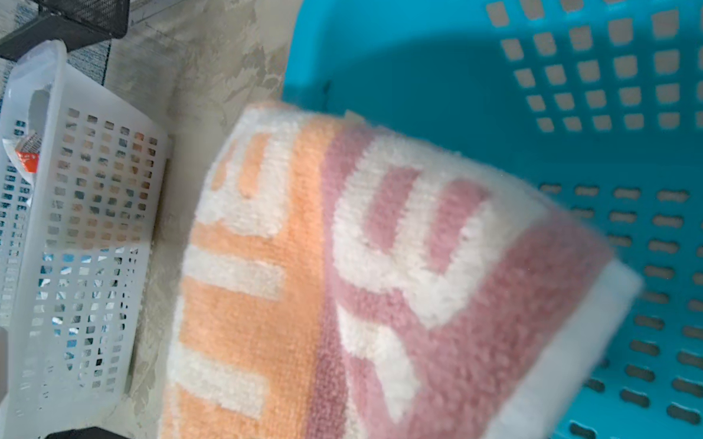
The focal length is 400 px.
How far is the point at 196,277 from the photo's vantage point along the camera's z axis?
11.0 centimetres

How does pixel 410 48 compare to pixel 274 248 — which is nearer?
pixel 274 248

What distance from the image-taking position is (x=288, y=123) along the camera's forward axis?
0.10 m

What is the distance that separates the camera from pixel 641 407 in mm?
130

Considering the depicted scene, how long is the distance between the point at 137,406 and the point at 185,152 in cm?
24.8

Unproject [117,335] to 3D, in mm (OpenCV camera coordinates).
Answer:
(-230, 111, 427)

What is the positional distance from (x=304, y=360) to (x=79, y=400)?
418mm

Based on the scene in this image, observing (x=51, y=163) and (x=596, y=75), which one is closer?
(x=596, y=75)

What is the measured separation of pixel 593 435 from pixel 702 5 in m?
0.14

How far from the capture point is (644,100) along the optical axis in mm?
123

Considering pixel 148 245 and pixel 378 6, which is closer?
pixel 378 6

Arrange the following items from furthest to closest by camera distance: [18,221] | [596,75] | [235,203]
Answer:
[18,221]
[596,75]
[235,203]

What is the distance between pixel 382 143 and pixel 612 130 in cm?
10.4

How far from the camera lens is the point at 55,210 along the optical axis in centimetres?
37.2

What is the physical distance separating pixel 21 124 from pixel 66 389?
327mm

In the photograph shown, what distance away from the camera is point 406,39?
5.39 inches

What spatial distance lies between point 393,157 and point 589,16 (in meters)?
0.07

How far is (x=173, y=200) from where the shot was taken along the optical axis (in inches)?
17.18

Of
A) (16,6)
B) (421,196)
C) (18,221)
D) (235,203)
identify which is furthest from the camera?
(16,6)

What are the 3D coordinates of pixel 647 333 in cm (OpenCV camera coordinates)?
(11.2, 4.0, 13.4)

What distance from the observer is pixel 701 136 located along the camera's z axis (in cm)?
12.3

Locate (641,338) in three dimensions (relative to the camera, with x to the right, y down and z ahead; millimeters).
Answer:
(110, 42, 135)

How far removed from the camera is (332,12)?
134 millimetres
